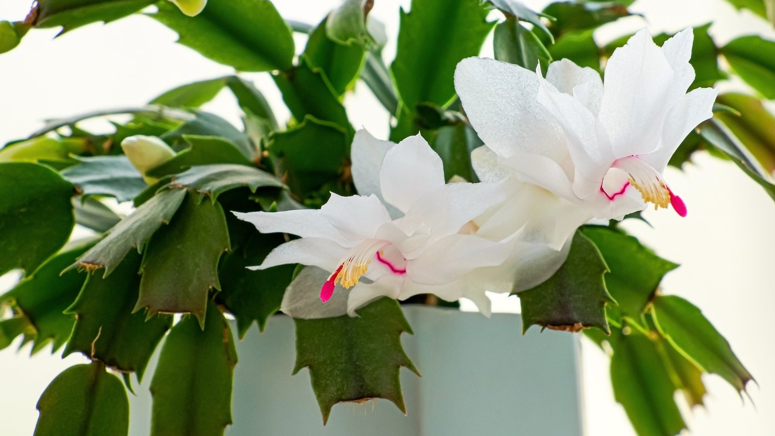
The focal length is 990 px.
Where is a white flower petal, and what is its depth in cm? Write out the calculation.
Position in the image: (636, 95)
Edges: (630, 154), (644, 29)
Apparent span = √((644 − 630)² + (154 − 29)²) = 126 px
Physical span ≈ 2.8 cm
Distance from the camera = focal length × physical span / apparent span = 990 × 2.8 / 126 = 22.0 cm
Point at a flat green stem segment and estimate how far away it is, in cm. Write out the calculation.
Position in the image: (184, 260)
Edges: (149, 316), (210, 202)
Apparent span = √((210 − 149)² + (316 − 202)²) = 129 px
Physical span ≈ 3.4 cm
Distance from the camera = focal length × physical span / apparent span = 990 × 3.4 / 129 = 26.1 cm
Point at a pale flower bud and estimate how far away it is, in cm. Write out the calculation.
Position in the image: (147, 153)
Edges: (121, 144), (166, 161)
Apparent span = √((166 − 121)² + (161 − 144)²) = 48 px
Physical span ≈ 1.5 cm
Distance from the camera = focal length × physical span / apparent span = 990 × 1.5 / 48 = 30.9 cm
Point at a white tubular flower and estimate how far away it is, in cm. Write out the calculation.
Position in the image: (391, 228)
Edges: (235, 214), (504, 198)
Apparent span = √((504 − 235)² + (214 − 198)²) = 269 px
Physical span ≈ 6.4 cm
Distance from the camera = focal length × physical span / apparent span = 990 × 6.4 / 269 = 23.6 cm
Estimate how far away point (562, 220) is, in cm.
24.0
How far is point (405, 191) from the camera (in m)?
0.231
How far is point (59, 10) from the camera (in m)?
0.289
